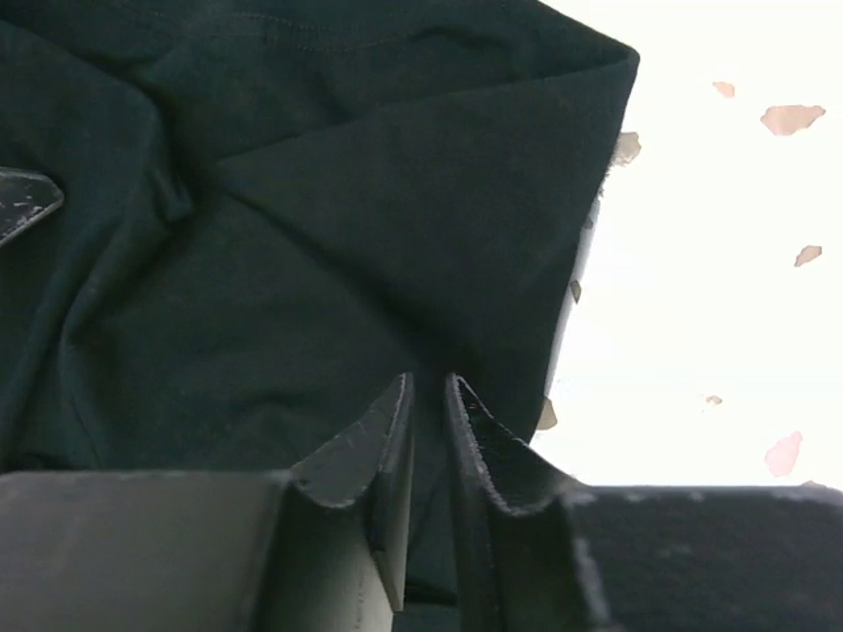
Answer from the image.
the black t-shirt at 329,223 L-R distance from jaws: Left 4.0 cm
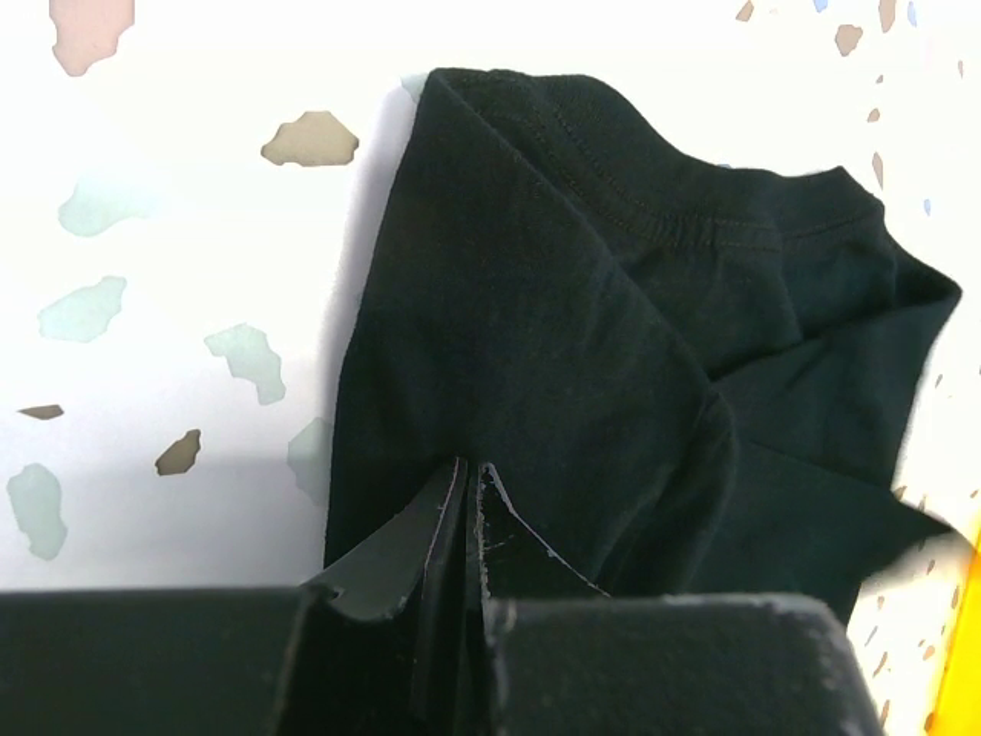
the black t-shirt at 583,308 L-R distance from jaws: Right 3.0 cm
